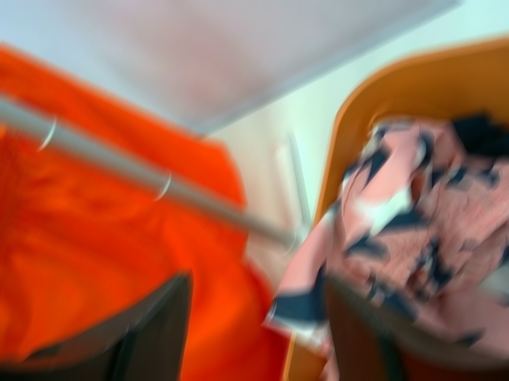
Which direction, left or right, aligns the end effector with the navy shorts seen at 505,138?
Right.
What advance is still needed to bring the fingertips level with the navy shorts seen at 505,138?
0.208 m.
